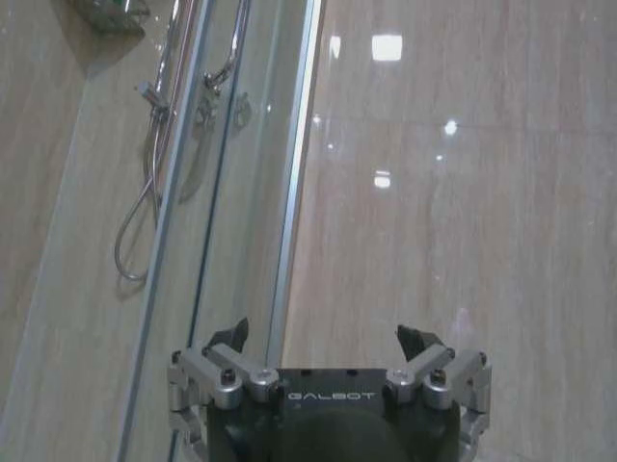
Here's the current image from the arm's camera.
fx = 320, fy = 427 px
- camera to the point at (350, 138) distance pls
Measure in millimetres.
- about 890 millimetres
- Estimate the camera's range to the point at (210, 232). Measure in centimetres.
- about 45.7 centimetres
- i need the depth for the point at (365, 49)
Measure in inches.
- about 36.6 inches
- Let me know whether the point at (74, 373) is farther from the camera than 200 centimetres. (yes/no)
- no
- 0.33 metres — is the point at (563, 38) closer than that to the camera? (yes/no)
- no
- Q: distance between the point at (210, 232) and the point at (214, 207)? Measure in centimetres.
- about 3.1 centimetres
